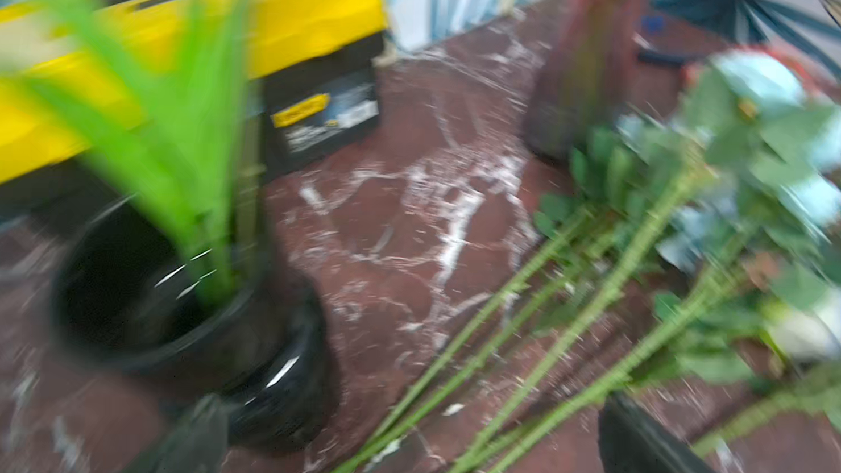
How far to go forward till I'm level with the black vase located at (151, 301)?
91 mm in the pointing direction.
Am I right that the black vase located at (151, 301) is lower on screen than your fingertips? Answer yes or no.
No.
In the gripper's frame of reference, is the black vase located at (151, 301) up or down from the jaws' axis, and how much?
Shift 49 mm down.
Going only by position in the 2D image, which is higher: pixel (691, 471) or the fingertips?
In the 2D image, the fingertips appear higher than pixel (691, 471).
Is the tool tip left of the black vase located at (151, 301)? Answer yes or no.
No
